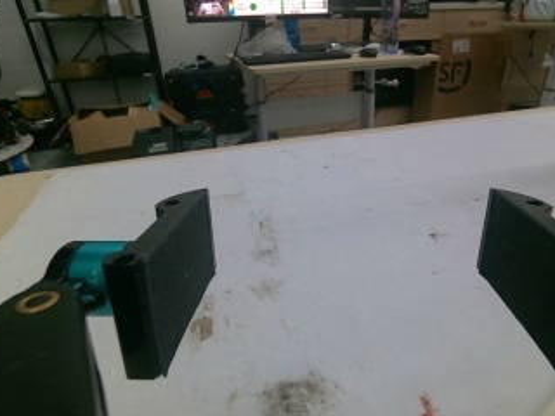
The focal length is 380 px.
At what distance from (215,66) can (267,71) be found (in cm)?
138.6

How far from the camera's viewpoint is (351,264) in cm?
24.0

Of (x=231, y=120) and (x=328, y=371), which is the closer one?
(x=328, y=371)

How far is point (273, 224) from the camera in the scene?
29.3cm

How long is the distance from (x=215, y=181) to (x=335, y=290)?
7.78 inches

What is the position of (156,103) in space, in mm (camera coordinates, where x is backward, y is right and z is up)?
(-2410, -740, 650)

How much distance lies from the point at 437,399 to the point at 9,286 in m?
0.255

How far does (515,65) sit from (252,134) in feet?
5.931

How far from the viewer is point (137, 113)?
2.264 metres

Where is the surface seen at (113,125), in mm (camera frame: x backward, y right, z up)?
(-2236, -926, 469)

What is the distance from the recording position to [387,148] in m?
0.428

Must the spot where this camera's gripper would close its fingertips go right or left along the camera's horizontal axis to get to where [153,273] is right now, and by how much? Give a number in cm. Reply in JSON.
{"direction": "left", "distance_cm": 4.3}

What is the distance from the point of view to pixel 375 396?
0.515ft

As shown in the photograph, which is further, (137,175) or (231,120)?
(231,120)

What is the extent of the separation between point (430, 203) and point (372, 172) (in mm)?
79

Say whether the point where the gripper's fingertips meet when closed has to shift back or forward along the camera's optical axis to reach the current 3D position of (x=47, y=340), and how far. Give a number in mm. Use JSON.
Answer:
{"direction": "back", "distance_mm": 57}

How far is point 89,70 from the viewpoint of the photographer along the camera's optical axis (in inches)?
106.23

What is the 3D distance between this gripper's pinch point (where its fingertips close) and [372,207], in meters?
0.201

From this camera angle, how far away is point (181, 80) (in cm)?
254.2

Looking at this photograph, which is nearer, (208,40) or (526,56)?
(526,56)

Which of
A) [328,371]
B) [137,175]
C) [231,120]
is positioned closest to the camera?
[328,371]

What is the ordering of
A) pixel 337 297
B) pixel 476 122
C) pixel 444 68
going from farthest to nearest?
1. pixel 444 68
2. pixel 476 122
3. pixel 337 297

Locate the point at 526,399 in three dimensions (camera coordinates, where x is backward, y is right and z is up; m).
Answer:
(-0.147, 0.104, -0.080)

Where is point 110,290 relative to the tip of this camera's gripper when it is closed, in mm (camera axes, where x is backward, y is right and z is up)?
(44, -50, -7)

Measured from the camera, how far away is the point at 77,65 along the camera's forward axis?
267.3cm

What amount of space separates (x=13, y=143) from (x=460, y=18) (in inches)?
116.65

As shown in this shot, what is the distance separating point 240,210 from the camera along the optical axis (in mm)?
318
